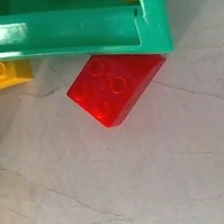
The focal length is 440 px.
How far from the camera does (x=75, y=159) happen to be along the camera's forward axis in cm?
26.9

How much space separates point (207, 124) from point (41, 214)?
11.8 cm

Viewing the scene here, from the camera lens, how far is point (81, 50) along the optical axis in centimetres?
22.8

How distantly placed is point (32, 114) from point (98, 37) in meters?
0.081

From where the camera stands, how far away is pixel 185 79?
244mm

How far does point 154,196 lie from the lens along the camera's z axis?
0.253 metres

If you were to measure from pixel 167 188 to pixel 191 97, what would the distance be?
0.174 feet

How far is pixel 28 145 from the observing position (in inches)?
11.02

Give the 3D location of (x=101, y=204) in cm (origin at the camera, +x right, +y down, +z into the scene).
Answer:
(-0.6, 5.4, 26.4)

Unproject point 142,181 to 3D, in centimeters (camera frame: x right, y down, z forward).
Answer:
(1.7, 4.0, 25.5)

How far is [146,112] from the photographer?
0.827ft

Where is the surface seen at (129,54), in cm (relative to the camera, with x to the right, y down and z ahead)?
(1.0, -3.1, 23.7)

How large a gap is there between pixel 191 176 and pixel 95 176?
5.8 centimetres

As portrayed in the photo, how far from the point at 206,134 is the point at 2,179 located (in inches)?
5.26

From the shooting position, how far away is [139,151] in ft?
0.836

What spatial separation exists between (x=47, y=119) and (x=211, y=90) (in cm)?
10.1

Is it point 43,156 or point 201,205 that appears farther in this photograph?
point 43,156

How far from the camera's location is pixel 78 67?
0.872ft

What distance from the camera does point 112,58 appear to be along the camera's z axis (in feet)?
0.775
